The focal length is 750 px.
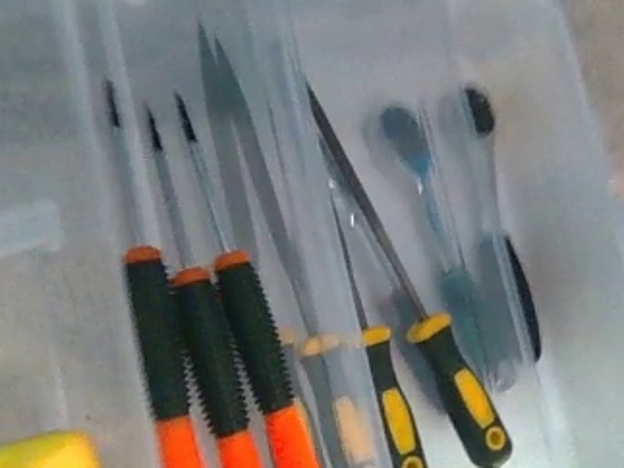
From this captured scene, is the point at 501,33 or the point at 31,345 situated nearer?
the point at 31,345

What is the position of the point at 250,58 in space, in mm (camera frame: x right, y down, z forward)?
(-23, -66, 283)

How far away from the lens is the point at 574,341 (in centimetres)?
38.5

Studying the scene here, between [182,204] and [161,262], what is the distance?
0.024m

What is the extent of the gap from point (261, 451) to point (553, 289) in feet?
0.747

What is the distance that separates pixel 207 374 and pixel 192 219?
0.162 ft

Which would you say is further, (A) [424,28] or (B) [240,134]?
(A) [424,28]

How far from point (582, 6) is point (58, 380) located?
37.5cm

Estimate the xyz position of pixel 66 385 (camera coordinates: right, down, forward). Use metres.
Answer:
(-0.095, 0.059, 0.308)

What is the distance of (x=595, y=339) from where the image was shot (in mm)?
370

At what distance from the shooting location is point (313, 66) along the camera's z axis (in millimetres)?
375

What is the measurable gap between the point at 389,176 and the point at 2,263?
0.179 metres

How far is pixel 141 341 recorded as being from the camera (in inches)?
8.10

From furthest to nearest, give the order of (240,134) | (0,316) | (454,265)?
(454,265) > (0,316) > (240,134)

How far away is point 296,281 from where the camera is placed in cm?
26.9

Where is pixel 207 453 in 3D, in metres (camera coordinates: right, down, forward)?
(-0.029, 0.061, 0.217)

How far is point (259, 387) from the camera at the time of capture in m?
0.218

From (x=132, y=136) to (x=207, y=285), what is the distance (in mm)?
48

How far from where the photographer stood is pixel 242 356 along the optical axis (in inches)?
8.66

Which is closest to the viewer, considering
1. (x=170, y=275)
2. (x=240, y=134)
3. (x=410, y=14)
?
(x=170, y=275)

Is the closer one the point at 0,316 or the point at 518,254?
the point at 0,316

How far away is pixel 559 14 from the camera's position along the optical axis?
14.06 inches

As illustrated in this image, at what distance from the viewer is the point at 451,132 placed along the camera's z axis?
0.402 m
